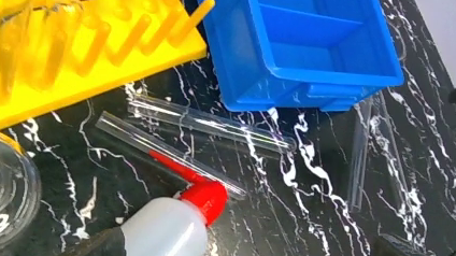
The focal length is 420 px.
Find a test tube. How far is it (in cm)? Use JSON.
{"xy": [137, 138], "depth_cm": 35.5}
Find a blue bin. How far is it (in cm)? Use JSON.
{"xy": [299, 38], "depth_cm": 49.1}
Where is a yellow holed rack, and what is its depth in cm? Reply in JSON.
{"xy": [137, 32], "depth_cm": 32.9}
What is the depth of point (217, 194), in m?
0.346
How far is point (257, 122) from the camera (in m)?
0.446
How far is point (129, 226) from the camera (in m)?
0.297
